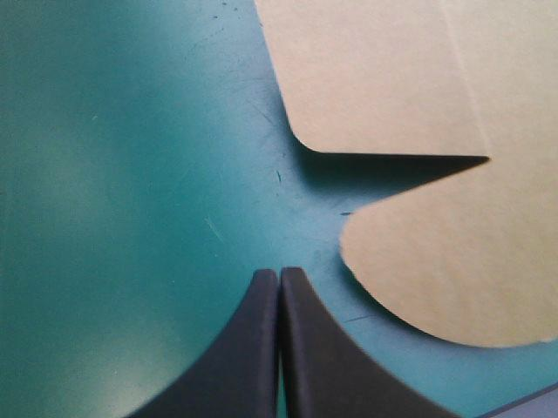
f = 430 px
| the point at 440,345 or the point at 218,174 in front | the point at 440,345 |
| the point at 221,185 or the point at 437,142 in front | the point at 437,142 |
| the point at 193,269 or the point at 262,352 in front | the point at 262,352 |
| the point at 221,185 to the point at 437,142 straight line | 13.1cm |
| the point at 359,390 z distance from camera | 6.4cm |
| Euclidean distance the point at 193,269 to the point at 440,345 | 14.7cm |
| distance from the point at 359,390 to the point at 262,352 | 1.9cm |
